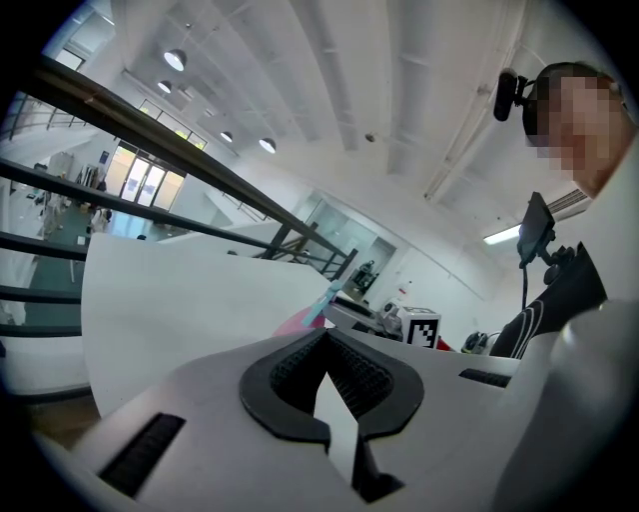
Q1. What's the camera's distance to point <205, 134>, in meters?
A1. Around 5.09 m.

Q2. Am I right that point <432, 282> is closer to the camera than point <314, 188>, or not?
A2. Yes.

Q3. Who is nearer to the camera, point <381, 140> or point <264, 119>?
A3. Point <381, 140>.

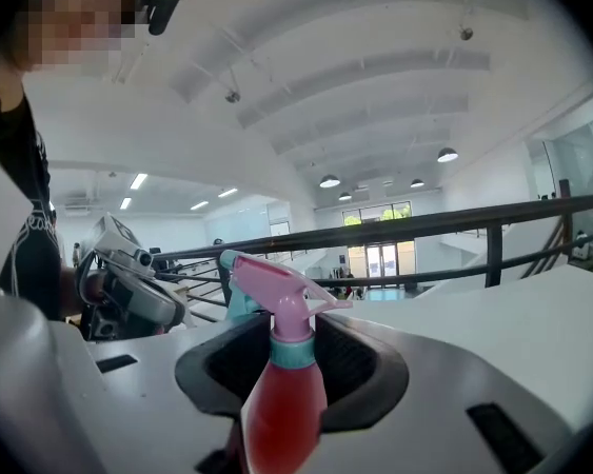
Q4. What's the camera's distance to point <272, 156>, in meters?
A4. Around 5.38 m.

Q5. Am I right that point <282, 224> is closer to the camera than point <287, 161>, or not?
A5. No.

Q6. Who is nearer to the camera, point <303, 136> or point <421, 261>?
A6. Point <303, 136>.

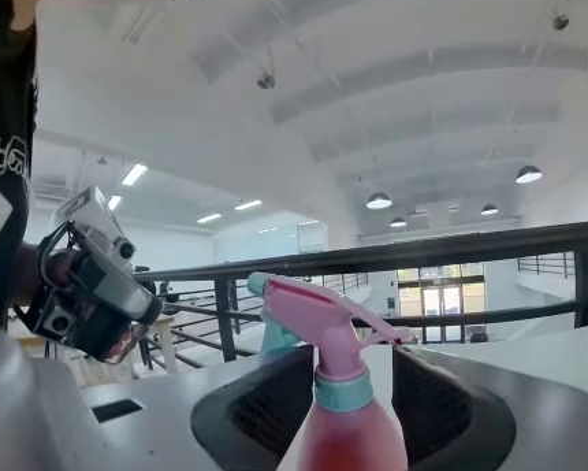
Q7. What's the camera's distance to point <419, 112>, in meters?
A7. Around 3.74 m.

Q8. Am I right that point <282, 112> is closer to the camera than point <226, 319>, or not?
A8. No.

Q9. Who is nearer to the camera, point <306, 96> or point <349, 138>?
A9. Point <306, 96>.

